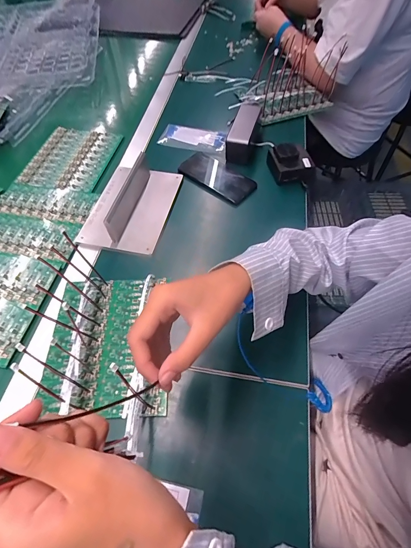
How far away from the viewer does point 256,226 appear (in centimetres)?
54.6

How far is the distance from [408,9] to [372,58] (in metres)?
0.322

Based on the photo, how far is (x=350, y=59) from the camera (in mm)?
707

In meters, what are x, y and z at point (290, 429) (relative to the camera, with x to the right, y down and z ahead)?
(0.104, 0.190, 0.366)

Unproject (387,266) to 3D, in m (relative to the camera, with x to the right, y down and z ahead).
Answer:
(0.184, -0.007, 0.303)

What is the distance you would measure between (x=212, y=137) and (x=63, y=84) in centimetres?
41.6

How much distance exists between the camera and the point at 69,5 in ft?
3.118

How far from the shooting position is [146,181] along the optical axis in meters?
0.575

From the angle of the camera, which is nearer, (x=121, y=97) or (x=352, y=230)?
(x=352, y=230)

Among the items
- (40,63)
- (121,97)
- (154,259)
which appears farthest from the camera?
(121,97)

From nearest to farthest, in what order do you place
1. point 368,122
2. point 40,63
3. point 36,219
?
1. point 36,219
2. point 40,63
3. point 368,122

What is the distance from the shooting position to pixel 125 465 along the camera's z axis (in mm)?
164

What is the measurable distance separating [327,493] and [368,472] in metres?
0.079

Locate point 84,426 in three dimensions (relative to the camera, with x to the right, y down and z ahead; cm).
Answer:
(-7.3, 9.1, 18.0)

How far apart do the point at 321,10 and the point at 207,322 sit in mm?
1049

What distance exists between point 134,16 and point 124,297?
1.213 metres

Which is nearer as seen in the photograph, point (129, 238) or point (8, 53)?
point (129, 238)

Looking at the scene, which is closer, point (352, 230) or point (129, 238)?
point (352, 230)

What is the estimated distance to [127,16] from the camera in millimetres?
1134

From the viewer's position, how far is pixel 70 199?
22.50 inches

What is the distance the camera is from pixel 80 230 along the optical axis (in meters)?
0.528

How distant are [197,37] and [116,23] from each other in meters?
0.509

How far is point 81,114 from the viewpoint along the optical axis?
0.812m
